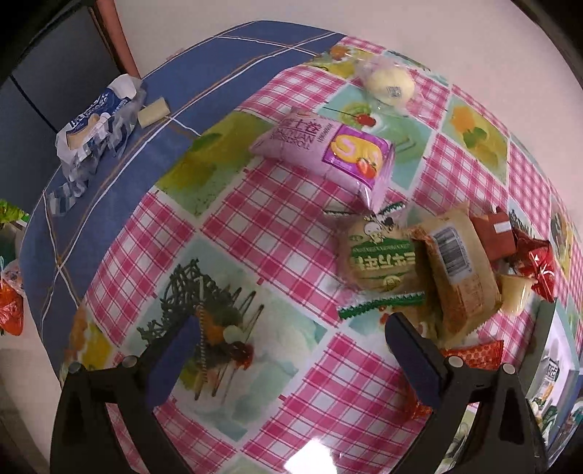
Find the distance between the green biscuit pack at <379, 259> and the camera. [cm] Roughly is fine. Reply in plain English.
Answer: The camera is 13 cm from the green biscuit pack at <379, 259>.
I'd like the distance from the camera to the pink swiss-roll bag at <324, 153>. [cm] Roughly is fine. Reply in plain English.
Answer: Depth: 14 cm.
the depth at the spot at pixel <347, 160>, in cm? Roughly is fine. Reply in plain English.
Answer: The camera is 14 cm from the spot at pixel <347, 160>.
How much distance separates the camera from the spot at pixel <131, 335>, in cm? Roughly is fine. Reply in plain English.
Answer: I'd estimate 14 cm.
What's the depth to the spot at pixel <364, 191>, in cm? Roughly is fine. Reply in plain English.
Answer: The depth is 14 cm.
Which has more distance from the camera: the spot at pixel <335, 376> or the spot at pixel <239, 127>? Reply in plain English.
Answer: The spot at pixel <239, 127>, it's more distant.
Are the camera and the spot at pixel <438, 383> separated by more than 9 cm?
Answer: No
